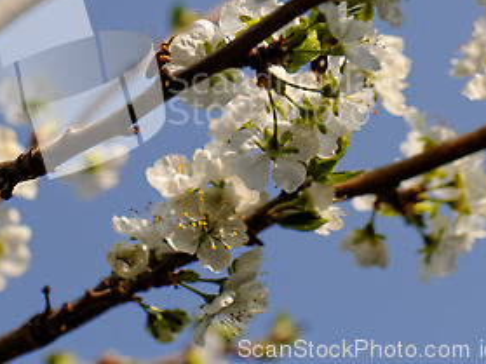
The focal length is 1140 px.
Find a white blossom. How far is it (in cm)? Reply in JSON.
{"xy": [236, 298], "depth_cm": 31.0}
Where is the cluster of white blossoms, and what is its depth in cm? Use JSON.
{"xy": [262, 140], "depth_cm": 29.9}
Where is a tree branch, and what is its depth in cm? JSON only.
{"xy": [255, 225], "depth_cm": 31.9}
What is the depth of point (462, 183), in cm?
36.6
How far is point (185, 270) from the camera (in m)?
0.313
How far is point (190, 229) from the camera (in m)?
0.313
